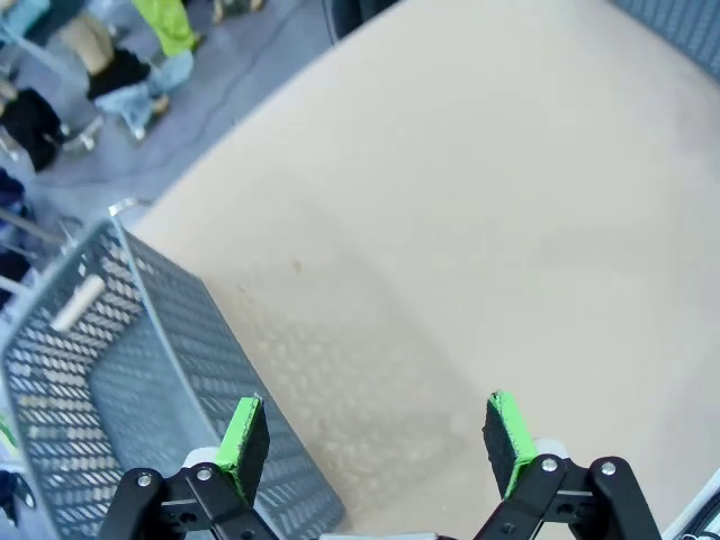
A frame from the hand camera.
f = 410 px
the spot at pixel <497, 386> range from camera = 30 centimeters.
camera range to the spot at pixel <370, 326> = 34 centimeters.
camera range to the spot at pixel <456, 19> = 41 centimeters.
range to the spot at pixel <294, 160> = 40 centimeters.
